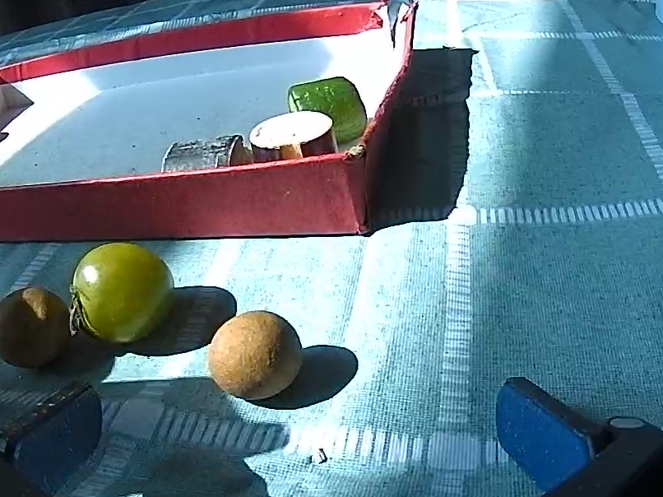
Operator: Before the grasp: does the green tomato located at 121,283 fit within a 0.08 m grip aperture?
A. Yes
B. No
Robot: A. Yes
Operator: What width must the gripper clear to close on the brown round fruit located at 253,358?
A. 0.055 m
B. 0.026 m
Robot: B. 0.026 m
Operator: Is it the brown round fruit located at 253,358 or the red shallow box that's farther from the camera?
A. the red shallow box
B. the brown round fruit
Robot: A. the red shallow box
